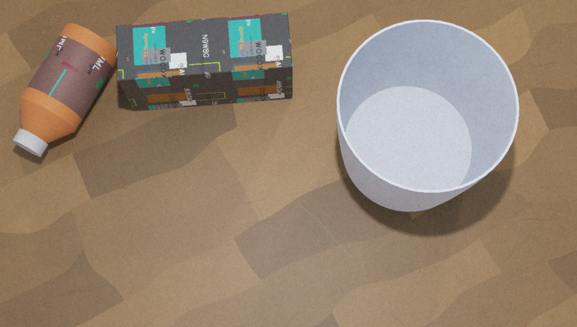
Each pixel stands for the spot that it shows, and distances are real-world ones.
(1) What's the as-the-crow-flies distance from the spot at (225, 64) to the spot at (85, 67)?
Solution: 13.8 centimeters
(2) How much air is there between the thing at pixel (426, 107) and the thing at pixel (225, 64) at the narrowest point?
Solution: 5.0 centimeters
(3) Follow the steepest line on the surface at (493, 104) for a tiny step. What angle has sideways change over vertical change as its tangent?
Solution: 5 degrees
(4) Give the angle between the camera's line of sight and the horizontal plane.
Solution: 75 degrees
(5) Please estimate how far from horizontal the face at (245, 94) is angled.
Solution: 90 degrees
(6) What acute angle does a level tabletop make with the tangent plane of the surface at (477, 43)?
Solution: 87 degrees
